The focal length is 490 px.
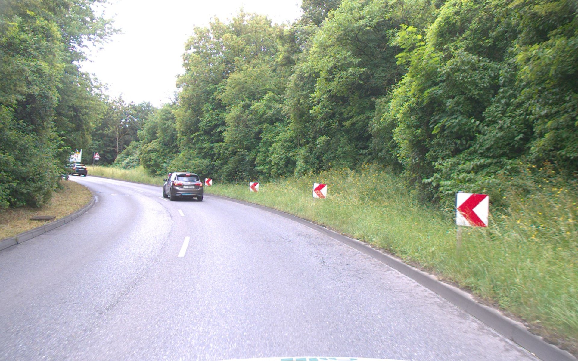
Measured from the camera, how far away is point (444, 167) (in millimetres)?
12015

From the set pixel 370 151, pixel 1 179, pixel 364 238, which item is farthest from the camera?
pixel 370 151

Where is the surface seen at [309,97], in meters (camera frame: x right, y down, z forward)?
(0.82, -3.93, 25.05)

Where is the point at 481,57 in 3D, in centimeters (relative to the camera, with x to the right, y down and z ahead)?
(487, -296, 1259)

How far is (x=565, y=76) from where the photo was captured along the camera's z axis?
968 centimetres

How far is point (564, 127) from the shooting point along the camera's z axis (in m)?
9.73

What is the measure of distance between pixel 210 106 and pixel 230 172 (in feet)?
21.9

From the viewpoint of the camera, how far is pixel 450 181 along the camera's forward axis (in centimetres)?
1118

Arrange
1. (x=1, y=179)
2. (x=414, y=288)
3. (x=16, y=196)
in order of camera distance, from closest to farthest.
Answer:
(x=414, y=288) < (x=1, y=179) < (x=16, y=196)

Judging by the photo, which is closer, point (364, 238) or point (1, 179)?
point (364, 238)

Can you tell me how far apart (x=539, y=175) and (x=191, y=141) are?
4066 cm

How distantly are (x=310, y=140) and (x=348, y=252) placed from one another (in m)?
15.4

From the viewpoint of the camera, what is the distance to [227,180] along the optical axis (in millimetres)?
37891

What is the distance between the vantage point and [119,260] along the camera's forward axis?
8925 millimetres

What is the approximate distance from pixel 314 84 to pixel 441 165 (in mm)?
13576

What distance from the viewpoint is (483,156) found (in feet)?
39.5

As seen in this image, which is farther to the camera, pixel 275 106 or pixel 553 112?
pixel 275 106

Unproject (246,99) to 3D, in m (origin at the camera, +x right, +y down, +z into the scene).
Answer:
(-3.33, -5.27, 34.43)

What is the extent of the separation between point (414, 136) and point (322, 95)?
437 inches

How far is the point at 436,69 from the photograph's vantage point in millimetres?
13245

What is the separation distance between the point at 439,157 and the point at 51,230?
35.1 feet

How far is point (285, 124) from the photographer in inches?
1234

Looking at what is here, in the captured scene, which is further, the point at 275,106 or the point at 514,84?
the point at 275,106
